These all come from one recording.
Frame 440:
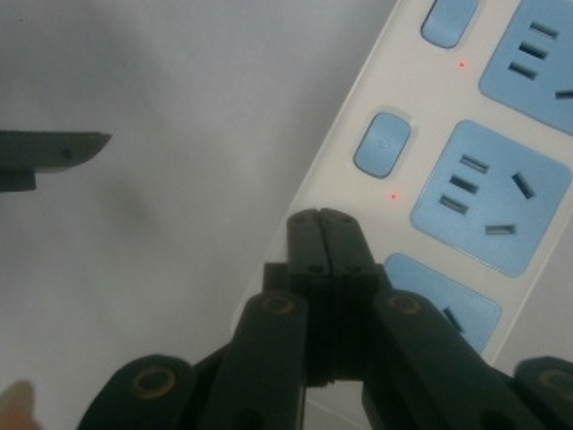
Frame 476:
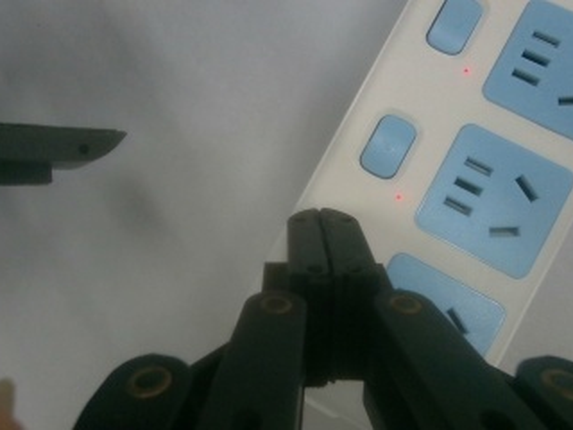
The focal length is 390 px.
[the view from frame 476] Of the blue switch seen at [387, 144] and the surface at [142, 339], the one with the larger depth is the surface at [142, 339].
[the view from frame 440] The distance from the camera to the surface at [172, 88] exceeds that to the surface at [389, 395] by 8.3 cm.
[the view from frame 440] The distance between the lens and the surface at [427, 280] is 10.8 cm.
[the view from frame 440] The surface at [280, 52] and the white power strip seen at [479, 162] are 8.1 cm apart.
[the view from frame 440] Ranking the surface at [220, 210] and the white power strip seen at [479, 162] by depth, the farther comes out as the surface at [220, 210].
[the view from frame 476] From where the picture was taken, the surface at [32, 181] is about 10.0 cm away.
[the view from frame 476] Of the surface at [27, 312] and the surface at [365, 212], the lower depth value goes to the surface at [365, 212].
